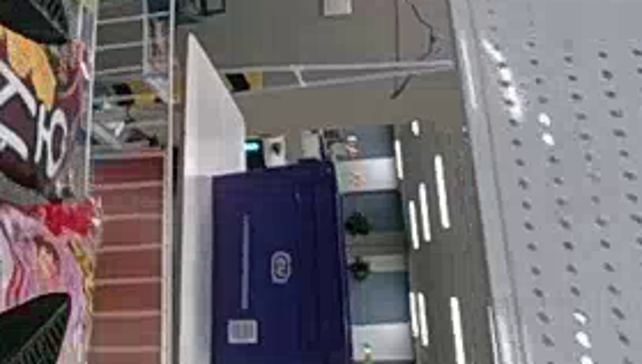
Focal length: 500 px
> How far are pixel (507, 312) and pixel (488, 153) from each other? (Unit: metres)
The distance is about 0.117 m.
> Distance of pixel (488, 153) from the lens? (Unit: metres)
It's about 0.397 m away.
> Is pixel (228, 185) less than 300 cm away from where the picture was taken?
Yes.
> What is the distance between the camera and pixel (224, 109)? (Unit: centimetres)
Depth: 148.9 cm.
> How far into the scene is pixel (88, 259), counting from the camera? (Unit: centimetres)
About 35.9 cm from the camera.
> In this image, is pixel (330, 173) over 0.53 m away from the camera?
Yes.
